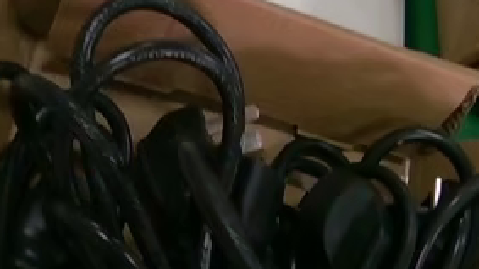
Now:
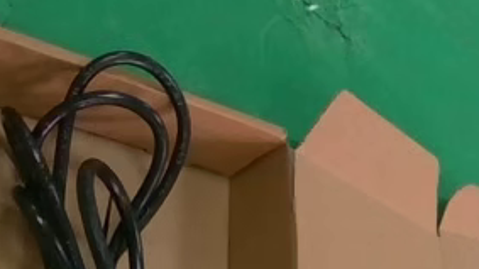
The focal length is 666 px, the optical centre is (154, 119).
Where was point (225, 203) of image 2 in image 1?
out of view
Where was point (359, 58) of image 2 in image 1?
out of view
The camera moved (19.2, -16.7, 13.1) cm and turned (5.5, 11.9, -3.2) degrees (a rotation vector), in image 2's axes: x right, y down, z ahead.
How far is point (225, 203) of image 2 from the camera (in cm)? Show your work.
In image 1: out of view, so can't triangulate
Depth by eye ≈ 38.1 cm
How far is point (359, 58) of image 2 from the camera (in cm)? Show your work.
In image 1: out of view, so can't triangulate
Depth by eye ≈ 49.9 cm
